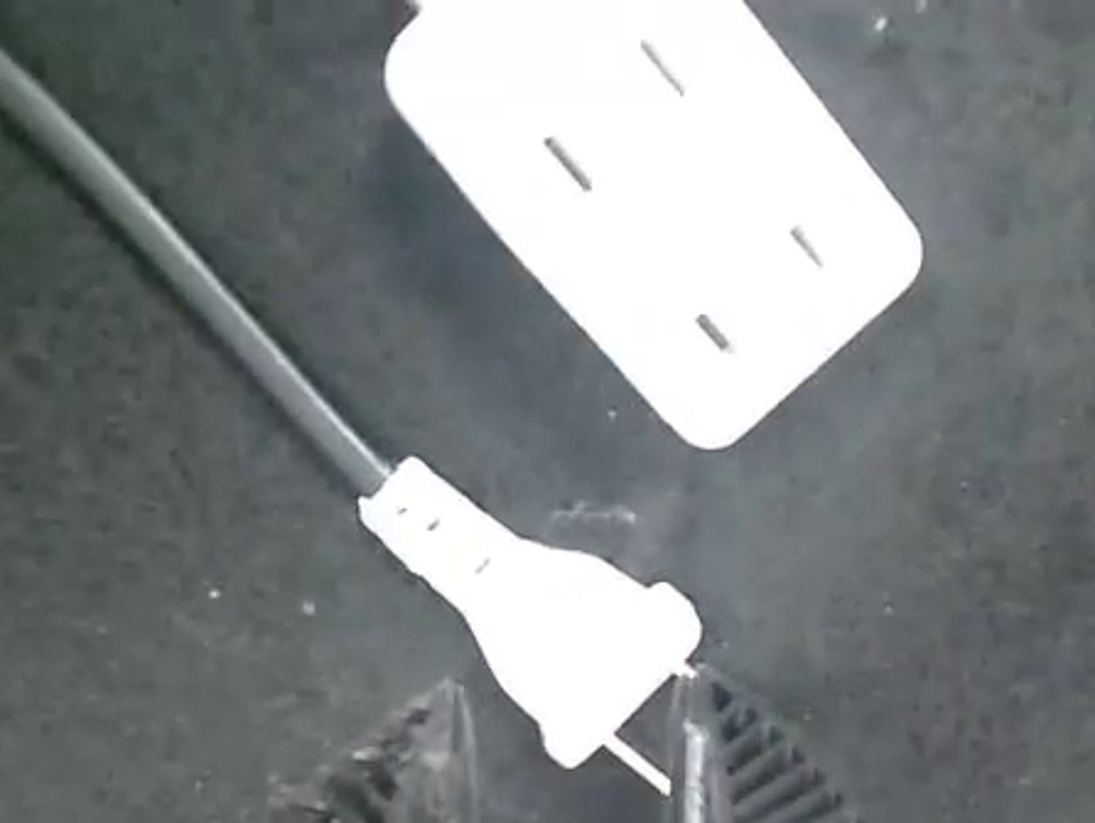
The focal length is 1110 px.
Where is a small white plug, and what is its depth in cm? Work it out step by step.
Position in the image: (578, 639)
Edge pixels: (439, 476), (642, 704)
Span in pixels = √((642 − 439)² + (704 − 476)²) = 305 px
True span ≈ 3.6 cm
Depth = focal length × true span ÷ span in pixels = 1110 × 3.6 ÷ 305 = 13.1 cm
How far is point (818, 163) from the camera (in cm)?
10.8
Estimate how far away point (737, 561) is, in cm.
13.9
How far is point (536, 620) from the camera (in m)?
0.128
